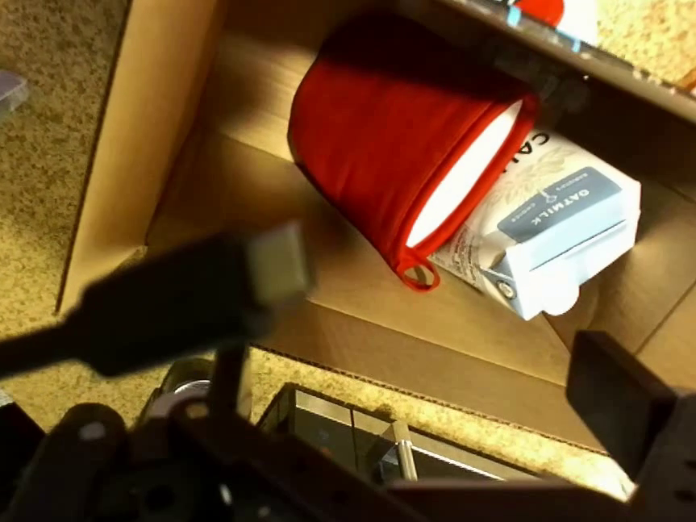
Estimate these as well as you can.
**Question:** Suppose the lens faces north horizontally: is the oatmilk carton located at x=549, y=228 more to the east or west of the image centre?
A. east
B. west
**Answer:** A

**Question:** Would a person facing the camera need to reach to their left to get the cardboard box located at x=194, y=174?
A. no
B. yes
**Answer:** A

